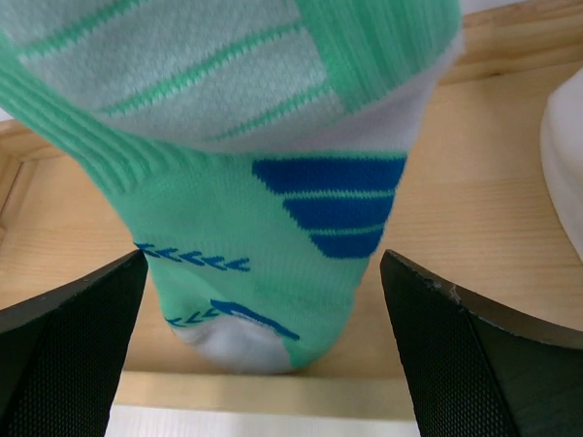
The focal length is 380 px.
Pushed sideways the short way to the frame's border, which border does the wooden tray at (484, 229) hit, right or left?
A: right
B: left
Answer: A: right
Which direction, right or left, would you tug the wooden tray at (484, 229) to get it farther from the middle of the image?
A: left
B: right
Answer: B: right
